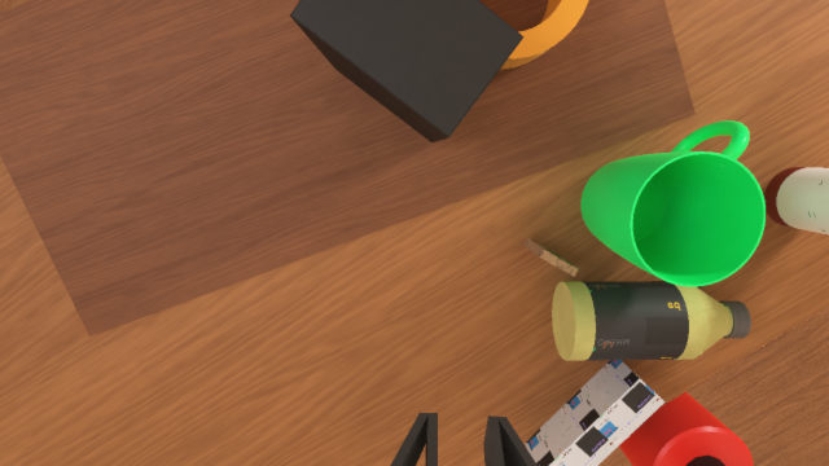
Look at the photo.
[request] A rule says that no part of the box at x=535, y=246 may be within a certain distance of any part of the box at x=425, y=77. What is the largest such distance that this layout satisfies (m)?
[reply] around 0.113 m
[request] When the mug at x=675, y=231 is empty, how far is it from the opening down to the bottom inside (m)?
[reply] around 0.109 m
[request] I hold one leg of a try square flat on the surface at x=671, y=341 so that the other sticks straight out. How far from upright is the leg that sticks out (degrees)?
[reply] around 12°
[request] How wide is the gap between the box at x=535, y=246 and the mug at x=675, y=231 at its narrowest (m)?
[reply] around 0.028 m
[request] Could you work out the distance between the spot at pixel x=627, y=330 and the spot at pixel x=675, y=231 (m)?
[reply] around 0.093 m
